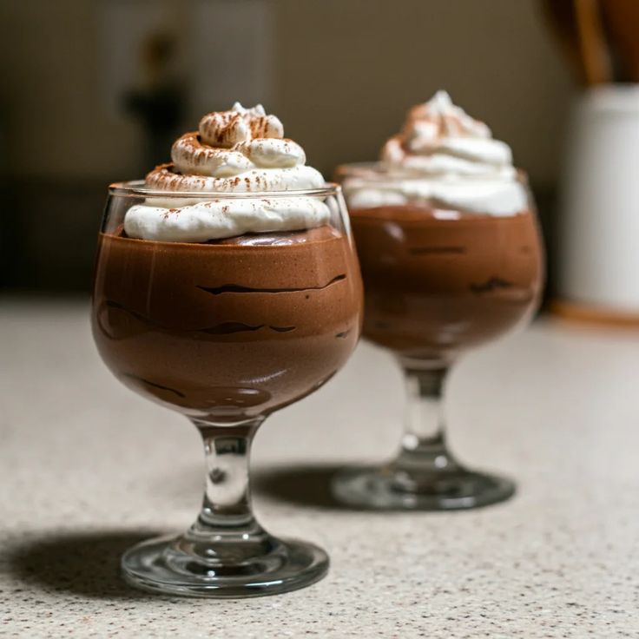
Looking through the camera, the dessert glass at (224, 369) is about 58.2 cm away.
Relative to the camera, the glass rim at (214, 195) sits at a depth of 57.4 cm.
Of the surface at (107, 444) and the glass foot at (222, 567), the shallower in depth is the glass foot at (222, 567).
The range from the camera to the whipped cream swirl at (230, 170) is 58.8 cm.
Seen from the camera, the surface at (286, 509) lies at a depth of 70.0 cm.
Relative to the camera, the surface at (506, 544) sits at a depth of 65.6 cm.
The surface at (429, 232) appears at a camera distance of 69.1 cm.
